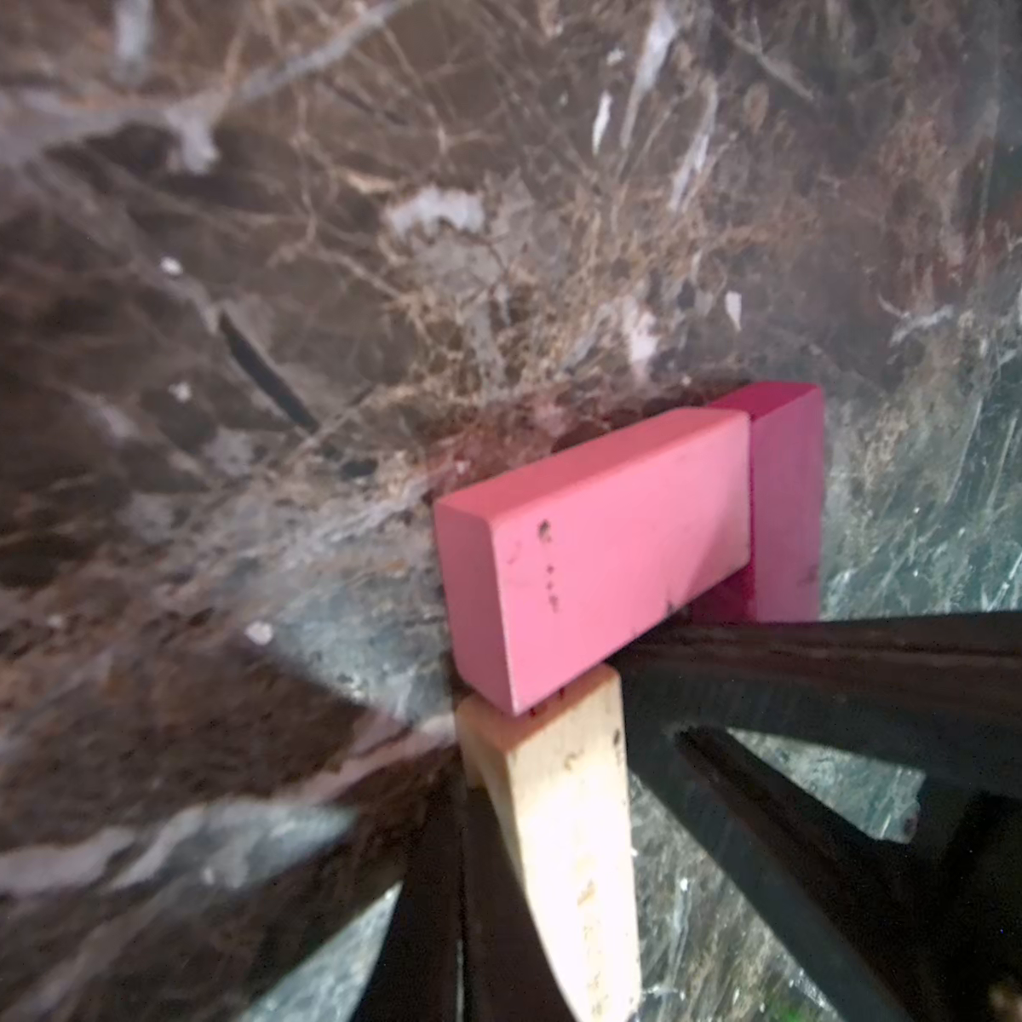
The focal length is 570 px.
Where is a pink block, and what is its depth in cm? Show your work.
Position in the image: (590, 541)
Edges: (567, 450), (638, 635)
Span in the image = √((638 - 567)² + (635 - 450)²) = 198 px
Physical span ≈ 3.1 cm
Depth = focal length × physical span / span in the image = 570 × 3.1 / 198 = 8.9 cm
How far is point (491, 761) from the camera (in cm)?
8.8
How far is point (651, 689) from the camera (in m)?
0.098
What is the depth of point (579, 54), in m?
0.088
